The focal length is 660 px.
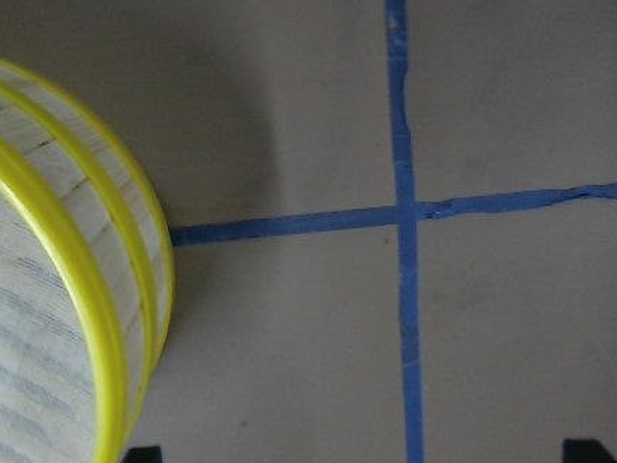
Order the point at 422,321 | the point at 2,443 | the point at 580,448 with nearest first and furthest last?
the point at 580,448 < the point at 2,443 < the point at 422,321

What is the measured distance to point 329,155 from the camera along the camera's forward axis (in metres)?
0.323

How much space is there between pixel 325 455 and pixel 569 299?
0.517 feet

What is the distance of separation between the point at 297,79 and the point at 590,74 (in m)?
0.144

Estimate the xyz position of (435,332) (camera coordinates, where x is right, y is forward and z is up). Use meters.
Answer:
(0.068, 0.351, -0.054)

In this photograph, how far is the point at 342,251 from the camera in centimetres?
33.6

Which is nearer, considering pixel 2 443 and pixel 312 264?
pixel 2 443

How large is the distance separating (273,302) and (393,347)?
6.9 centimetres

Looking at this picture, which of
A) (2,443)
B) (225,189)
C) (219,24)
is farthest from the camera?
(225,189)

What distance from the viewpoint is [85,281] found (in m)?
0.208

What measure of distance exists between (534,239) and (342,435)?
14.8cm

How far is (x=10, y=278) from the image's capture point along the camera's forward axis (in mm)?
238

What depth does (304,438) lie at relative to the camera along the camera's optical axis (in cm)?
36.3

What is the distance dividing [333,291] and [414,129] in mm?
92

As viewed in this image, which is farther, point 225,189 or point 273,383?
point 273,383

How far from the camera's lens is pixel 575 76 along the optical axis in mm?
320

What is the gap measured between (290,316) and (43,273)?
0.140m

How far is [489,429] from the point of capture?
36.9cm

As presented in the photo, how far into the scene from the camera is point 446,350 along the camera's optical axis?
1.162 ft

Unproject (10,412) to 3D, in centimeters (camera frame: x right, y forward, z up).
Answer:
(-11.4, 25.3, -7.0)

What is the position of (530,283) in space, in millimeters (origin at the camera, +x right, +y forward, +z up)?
(117, 347, -27)

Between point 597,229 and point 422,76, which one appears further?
point 597,229

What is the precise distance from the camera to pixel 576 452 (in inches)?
5.46
